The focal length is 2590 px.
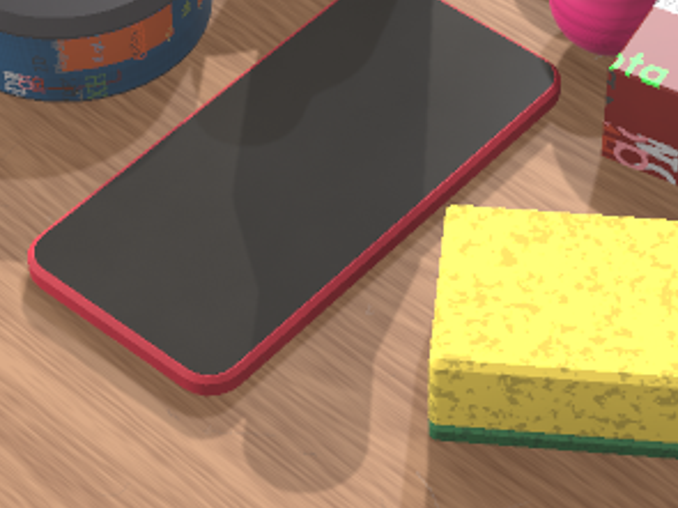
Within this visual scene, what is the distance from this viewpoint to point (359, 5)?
2.593 feet

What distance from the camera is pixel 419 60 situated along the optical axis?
2.539ft

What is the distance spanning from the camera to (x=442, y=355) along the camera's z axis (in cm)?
66.7

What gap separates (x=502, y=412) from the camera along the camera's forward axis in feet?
2.222

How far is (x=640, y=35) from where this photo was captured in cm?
73.8

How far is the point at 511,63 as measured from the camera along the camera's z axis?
30.42 inches
